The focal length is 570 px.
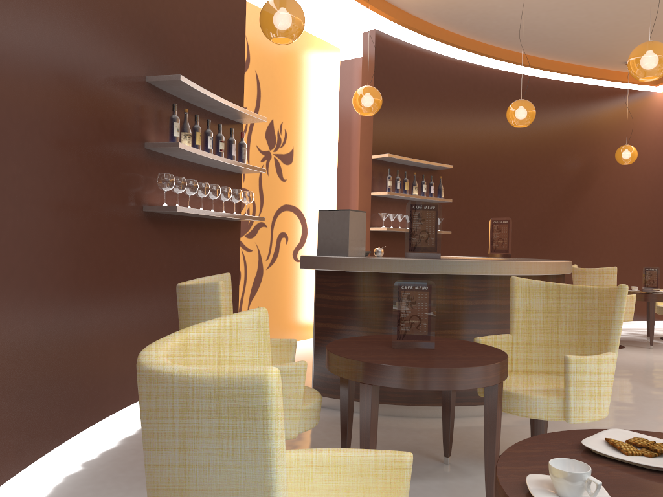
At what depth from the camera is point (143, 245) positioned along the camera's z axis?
3.85m

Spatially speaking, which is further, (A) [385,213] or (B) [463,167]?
(B) [463,167]

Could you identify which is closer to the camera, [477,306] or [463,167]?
[477,306]

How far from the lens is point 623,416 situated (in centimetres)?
413

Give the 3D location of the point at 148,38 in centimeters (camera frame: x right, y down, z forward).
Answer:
(-123, -141, 385)

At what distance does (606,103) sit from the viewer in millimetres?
9039

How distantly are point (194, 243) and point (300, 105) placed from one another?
308 centimetres

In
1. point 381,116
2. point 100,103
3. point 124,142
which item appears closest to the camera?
point 100,103

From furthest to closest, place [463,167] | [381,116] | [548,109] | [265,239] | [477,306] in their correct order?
[548,109] → [463,167] → [381,116] → [265,239] → [477,306]

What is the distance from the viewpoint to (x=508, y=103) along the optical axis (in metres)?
8.40

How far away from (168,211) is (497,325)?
2411mm

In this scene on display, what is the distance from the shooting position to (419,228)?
4140 millimetres

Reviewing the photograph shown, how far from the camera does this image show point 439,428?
3753mm

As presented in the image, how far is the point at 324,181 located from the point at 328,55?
5.35 ft

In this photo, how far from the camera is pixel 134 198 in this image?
374cm

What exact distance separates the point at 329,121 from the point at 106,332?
4.74 m

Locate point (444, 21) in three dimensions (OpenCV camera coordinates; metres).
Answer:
(1.40, -2.82, 7.11)

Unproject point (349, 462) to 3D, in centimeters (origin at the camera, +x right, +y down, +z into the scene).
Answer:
(4, 51, 137)

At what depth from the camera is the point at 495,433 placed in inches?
99.2

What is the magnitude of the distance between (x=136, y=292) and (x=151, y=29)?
1.78 m

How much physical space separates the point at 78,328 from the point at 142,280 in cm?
75

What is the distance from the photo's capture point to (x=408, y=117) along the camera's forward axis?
24.2 feet

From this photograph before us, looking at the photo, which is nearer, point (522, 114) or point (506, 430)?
point (506, 430)
